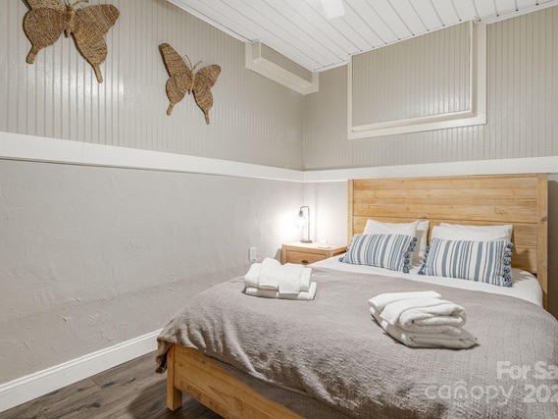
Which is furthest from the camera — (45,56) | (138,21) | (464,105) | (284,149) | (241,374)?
(284,149)

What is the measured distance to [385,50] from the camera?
3.10 meters

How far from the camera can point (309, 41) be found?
3.02 m

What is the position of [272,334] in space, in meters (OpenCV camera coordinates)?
(-0.03, 0.54, 1.39)

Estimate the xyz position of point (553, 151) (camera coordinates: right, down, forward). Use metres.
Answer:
(2.10, -0.44, 2.41)

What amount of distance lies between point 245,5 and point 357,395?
2648 millimetres

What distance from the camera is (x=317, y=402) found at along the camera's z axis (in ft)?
3.94

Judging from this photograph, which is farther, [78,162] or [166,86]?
[166,86]

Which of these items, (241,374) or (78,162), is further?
(78,162)

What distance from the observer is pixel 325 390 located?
1175mm

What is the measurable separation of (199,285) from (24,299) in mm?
1184

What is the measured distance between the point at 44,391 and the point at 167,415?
0.77 meters

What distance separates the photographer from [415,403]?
994mm

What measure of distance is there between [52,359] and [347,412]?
1.75 metres

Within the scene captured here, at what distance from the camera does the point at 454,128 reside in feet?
9.26

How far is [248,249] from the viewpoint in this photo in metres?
3.14

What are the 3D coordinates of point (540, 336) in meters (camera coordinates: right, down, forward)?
(1.00, 0.49, 1.21)

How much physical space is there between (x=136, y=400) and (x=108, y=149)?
4.98ft

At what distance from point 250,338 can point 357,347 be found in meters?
0.49

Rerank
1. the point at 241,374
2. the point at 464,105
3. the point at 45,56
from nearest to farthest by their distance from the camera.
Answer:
the point at 241,374
the point at 45,56
the point at 464,105

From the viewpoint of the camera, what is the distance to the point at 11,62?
1716 mm

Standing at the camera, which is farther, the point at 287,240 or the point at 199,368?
the point at 287,240

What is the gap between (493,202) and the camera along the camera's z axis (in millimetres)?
2551
